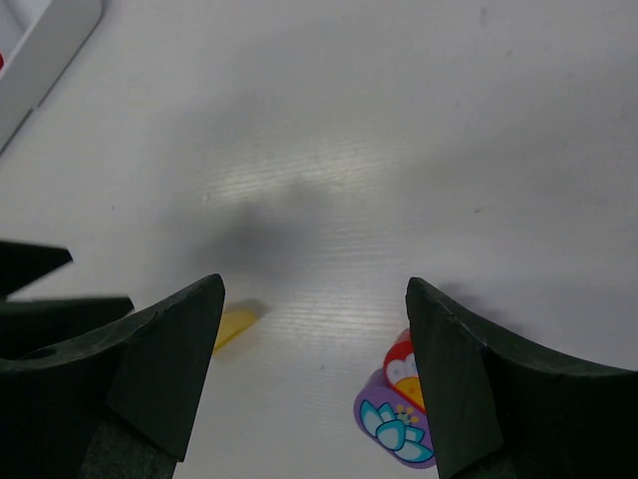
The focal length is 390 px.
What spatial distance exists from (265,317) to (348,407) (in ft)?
0.306

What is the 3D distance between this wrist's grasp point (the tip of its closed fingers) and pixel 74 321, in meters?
0.137

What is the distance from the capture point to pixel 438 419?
104mm

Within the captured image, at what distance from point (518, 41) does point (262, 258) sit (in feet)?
0.749

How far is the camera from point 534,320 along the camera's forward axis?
0.244 meters

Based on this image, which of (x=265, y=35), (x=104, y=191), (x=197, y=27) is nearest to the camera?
(x=265, y=35)

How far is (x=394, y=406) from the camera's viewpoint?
24.9 centimetres

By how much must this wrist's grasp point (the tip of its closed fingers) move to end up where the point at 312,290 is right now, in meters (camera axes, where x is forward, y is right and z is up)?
(0.148, -0.006, -0.022)

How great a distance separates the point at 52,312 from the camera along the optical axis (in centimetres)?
19.2

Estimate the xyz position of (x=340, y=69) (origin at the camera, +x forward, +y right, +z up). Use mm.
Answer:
(275, 10, 119)

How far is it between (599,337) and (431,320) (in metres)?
0.184

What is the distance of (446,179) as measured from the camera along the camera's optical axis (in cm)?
25.6

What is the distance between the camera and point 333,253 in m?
0.289

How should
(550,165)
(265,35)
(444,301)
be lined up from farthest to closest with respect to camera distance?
(265,35)
(550,165)
(444,301)

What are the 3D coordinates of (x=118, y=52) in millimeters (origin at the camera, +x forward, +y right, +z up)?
(345, -186, 165)

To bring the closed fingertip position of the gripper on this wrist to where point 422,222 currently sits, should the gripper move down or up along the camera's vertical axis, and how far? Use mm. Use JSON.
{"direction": "up", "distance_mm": 29}

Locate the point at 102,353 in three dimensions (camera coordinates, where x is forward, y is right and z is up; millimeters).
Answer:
(76, -44, -23)

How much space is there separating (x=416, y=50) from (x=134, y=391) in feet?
0.832

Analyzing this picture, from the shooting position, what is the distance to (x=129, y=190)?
354 mm

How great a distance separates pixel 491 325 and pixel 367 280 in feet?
0.611

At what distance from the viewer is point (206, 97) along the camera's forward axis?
1.038 ft

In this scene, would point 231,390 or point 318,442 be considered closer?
point 318,442

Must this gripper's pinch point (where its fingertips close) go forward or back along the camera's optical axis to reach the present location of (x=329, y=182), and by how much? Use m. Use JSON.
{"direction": "forward", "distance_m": 0.136}

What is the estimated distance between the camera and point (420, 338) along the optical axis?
12.4 cm

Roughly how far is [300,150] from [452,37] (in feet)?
0.412

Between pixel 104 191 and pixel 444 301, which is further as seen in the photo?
pixel 104 191

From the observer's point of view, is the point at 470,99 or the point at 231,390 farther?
the point at 231,390
